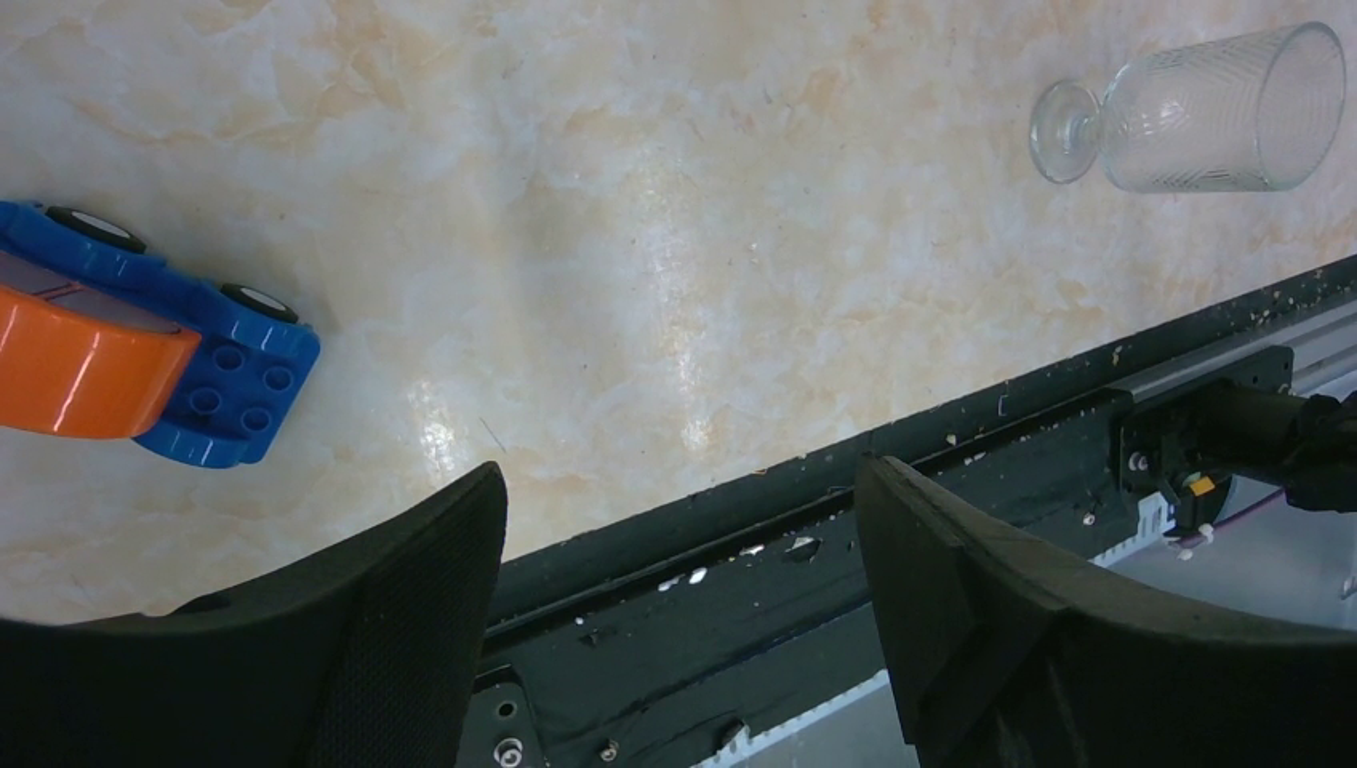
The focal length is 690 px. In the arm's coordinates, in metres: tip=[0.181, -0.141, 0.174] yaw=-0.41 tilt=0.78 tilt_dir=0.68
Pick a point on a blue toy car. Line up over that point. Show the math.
Blue toy car: pixel (82, 271)
Where the gripper would land: (529, 361)
Offset right in the picture ≈ -0.137 m
Offset up in the picture ≈ 0.040 m
Picture right, in the arm's axes = (cos(yaw), sin(yaw)) = (cos(-0.41), sin(-0.41)) = (0.917, -0.399)
Picture up, in the arm's axes = (-sin(yaw), cos(yaw)) = (0.399, 0.917)
Move = offset right × picture right + offset up × picture up = -0.137 × (0.917, -0.399) + 0.040 × (0.399, 0.917) = (-0.110, 0.091) m
New position = tip + move = (0.181, -0.141) + (-0.110, 0.091) = (0.071, -0.050) m
Length of the move = √((-0.110)² + 0.091²) = 0.143 m
Already lined up (within 0.02 m)? 0.143 ≥ 0.02, so no
